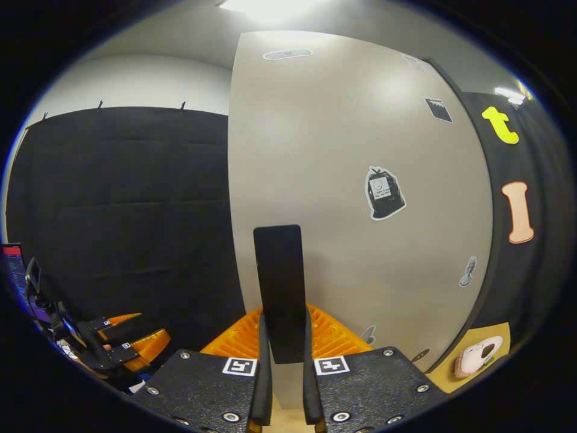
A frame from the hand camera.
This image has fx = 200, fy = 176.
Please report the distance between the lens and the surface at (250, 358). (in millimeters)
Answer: It's about 65mm away.
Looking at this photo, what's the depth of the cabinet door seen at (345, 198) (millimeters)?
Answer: It's 166mm away.
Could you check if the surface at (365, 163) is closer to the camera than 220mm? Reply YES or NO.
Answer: YES
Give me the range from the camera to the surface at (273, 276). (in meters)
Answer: Somewhere near 0.121m.
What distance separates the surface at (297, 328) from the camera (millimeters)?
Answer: Roughly 119mm from the viewpoint.
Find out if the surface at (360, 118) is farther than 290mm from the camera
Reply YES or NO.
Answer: NO
